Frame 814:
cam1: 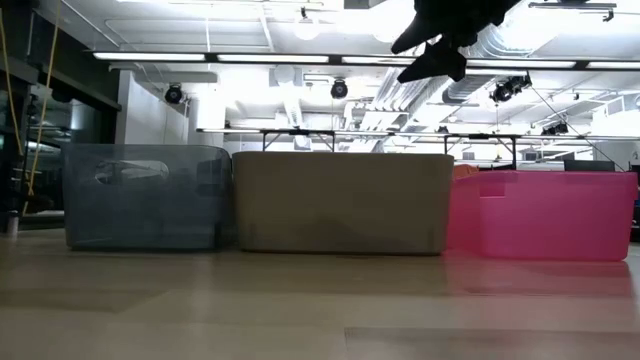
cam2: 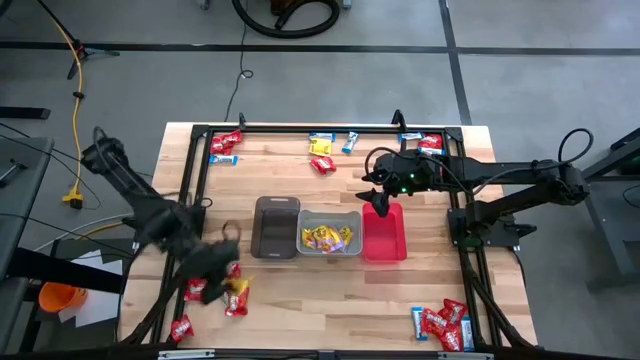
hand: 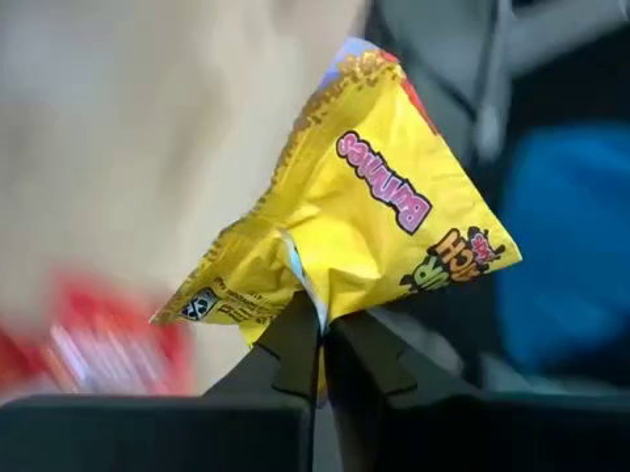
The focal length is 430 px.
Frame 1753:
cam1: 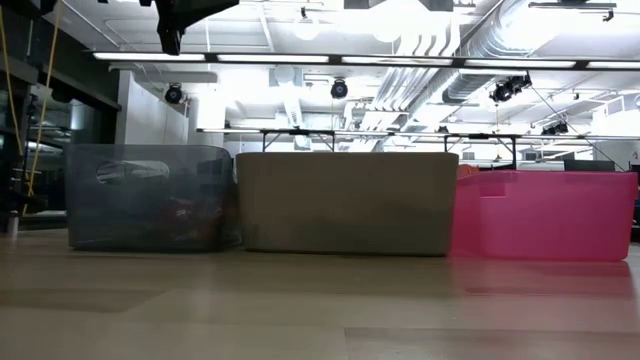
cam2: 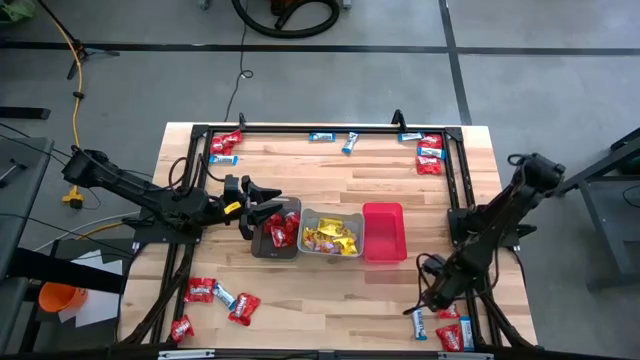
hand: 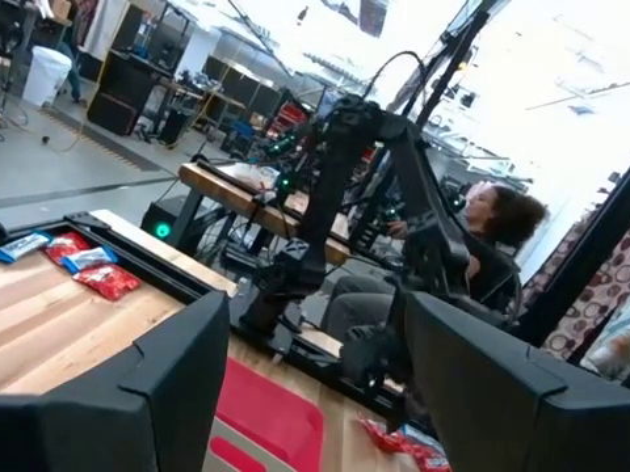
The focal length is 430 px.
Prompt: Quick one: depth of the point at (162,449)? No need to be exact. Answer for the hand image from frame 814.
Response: 3 cm.

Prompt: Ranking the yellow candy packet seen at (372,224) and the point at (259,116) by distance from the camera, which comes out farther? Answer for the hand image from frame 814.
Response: The point at (259,116).

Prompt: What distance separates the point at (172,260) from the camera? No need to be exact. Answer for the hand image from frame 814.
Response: 28 cm.

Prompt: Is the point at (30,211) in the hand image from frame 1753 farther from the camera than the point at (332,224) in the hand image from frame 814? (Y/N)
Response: Y.

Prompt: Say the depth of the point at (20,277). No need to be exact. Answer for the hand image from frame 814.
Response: 22 cm.

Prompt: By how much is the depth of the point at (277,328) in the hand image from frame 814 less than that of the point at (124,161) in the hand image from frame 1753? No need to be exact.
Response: 425 cm.

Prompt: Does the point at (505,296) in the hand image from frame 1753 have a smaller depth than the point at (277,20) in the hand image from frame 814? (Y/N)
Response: N.

